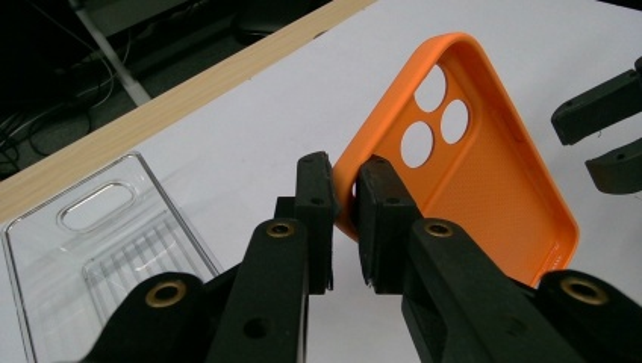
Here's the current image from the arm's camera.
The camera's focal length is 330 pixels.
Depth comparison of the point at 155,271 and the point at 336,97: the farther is the point at 336,97.
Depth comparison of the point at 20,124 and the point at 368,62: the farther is the point at 20,124.
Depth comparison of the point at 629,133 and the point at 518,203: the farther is the point at 629,133.
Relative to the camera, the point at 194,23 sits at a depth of 186.4 centimeters.
